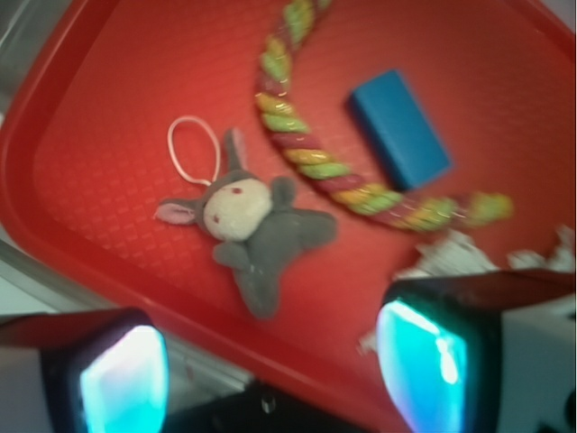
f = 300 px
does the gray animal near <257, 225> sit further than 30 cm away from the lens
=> no
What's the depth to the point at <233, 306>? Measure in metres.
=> The depth is 0.158 m.
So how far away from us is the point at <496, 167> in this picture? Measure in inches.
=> Approximately 6.6 in.
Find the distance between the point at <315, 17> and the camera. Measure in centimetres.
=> It's about 15.7 cm away.
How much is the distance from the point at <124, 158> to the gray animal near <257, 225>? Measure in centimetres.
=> Roughly 9.0 cm.
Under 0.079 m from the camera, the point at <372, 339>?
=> no
